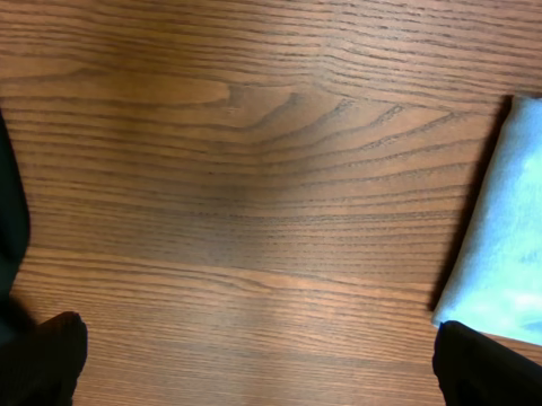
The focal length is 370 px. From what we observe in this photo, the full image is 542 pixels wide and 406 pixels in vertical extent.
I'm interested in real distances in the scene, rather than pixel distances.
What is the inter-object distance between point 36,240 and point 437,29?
11.17 inches

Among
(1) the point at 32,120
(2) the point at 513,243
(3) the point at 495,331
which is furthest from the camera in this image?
(3) the point at 495,331

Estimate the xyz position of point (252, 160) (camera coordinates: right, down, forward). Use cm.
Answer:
(-1.2, -2.6, 22.8)

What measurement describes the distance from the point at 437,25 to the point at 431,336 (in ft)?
0.71

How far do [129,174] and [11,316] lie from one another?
0.475 feet

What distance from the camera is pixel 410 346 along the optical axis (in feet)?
0.93

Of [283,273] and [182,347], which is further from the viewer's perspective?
[182,347]

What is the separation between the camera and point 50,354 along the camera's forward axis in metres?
0.08

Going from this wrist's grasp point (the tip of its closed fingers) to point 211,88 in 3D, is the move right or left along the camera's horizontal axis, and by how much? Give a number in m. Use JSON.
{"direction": "left", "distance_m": 0.031}

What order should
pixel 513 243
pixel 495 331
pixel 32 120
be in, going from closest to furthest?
pixel 32 120 < pixel 513 243 < pixel 495 331

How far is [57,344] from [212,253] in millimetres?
170

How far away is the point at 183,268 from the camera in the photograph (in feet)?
0.84

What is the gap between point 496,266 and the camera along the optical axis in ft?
0.79

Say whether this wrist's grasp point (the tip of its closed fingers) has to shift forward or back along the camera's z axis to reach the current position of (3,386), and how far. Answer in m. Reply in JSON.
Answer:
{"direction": "back", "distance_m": 0.030}

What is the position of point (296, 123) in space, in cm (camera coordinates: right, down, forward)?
(1.5, -4.7, 21.9)

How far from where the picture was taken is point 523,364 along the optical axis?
6.9cm

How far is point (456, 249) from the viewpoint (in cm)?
25.2

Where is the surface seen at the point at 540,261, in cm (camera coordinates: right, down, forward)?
(18.0, 3.9, 24.6)

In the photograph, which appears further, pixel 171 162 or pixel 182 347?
pixel 182 347

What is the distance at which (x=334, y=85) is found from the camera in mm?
212

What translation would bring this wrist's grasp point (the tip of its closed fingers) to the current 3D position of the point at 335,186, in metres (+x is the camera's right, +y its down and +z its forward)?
(0.044, -0.044, 0.139)

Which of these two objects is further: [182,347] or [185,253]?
[182,347]

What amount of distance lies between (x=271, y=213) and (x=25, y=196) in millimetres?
162

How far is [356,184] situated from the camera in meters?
0.23

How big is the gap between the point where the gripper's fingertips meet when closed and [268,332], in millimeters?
193

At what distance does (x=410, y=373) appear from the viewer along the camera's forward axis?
0.29 metres

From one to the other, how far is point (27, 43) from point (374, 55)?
0.20 meters
